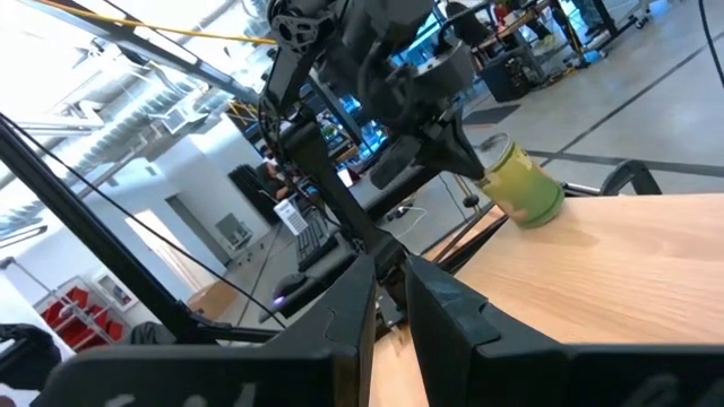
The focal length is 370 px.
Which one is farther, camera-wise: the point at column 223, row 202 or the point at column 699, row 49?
point at column 223, row 202
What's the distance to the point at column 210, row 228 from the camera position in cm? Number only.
499
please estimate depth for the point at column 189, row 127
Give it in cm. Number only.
482
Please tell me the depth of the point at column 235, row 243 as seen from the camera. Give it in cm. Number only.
509
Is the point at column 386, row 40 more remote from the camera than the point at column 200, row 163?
No.
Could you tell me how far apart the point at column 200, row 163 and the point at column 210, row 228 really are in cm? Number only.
90
